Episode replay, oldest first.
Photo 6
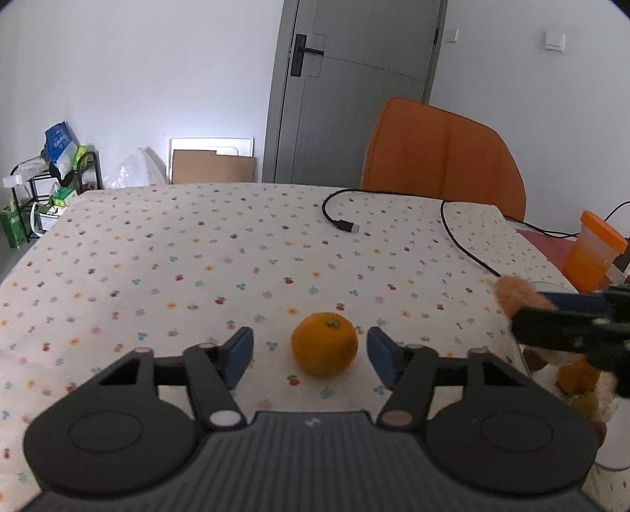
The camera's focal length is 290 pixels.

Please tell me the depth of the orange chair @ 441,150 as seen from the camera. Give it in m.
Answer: 0.616 meters.
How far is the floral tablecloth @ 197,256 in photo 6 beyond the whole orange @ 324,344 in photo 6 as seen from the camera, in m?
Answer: 0.087 meters.
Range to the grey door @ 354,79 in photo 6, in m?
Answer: 1.316 meters.
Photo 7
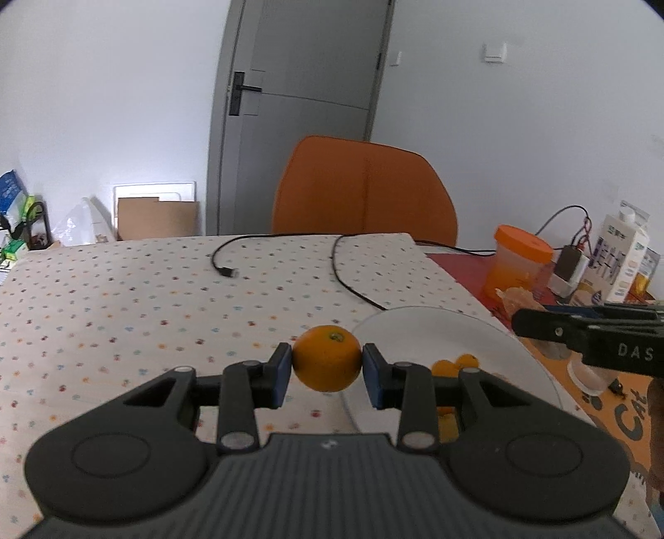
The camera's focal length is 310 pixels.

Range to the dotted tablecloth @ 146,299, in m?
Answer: 0.298 meters.
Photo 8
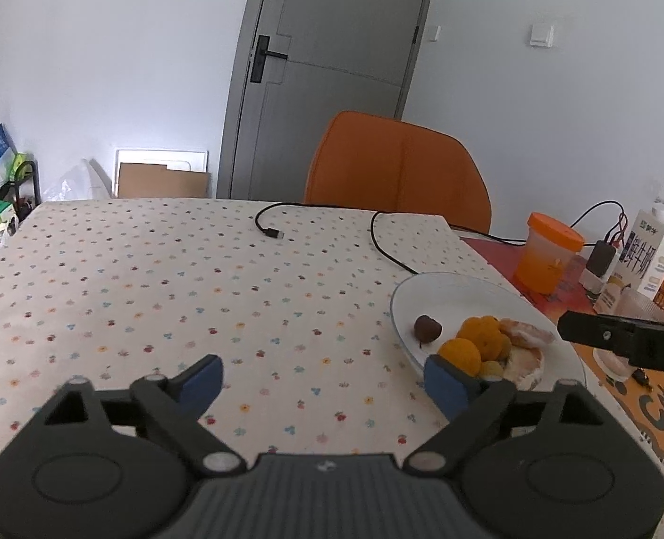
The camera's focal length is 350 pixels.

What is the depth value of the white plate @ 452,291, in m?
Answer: 0.363 meters.
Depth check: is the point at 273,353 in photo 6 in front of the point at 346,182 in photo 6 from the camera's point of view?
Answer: Yes.
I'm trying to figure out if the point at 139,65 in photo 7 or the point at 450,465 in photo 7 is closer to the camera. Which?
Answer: The point at 450,465 in photo 7.
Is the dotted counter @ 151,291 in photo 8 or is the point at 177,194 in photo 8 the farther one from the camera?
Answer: The point at 177,194 in photo 8.
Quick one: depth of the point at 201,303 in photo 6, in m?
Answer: 0.201 meters.
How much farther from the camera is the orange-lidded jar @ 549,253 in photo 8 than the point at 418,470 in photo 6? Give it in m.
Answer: 0.420 meters.
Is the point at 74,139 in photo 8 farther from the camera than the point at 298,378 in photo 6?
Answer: Yes.
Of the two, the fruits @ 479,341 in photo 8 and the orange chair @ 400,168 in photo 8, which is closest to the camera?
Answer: The fruits.
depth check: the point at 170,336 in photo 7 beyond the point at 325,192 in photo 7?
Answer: No.
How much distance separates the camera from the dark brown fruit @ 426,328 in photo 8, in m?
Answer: 0.303 meters.
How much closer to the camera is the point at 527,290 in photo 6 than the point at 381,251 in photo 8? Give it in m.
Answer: 0.336 meters.
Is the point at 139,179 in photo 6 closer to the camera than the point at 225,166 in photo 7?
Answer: Yes.
